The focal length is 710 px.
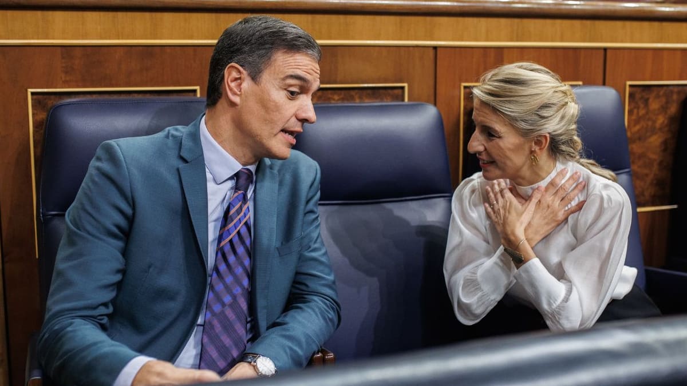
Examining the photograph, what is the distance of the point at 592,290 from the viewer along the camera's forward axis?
155 centimetres

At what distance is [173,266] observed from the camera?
1.34m

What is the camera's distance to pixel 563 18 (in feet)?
7.16

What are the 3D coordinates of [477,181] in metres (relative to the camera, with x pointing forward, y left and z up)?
(1.75, -0.33, 0.03)

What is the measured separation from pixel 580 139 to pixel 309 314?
0.91 metres

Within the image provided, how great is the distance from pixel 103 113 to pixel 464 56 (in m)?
1.07

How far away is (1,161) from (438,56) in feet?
3.94

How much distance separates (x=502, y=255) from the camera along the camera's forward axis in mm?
1616

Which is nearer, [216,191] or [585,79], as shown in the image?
[216,191]

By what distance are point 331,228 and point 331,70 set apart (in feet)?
1.54

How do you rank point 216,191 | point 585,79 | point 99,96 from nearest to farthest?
point 216,191 → point 99,96 → point 585,79

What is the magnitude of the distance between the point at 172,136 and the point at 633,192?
135 cm

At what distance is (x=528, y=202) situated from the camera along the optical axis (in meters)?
1.63

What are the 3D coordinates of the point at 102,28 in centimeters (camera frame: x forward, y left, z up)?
(174, 59, 40)

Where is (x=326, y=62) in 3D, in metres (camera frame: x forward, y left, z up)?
(1.96, 0.05, 0.36)

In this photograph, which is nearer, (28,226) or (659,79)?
(28,226)

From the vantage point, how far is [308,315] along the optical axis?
143 centimetres

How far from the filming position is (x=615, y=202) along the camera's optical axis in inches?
61.4

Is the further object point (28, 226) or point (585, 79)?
point (585, 79)

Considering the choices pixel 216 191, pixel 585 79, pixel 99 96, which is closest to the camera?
pixel 216 191

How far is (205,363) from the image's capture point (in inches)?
54.1

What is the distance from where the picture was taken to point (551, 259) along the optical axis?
5.31 feet

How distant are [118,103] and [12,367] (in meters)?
0.79
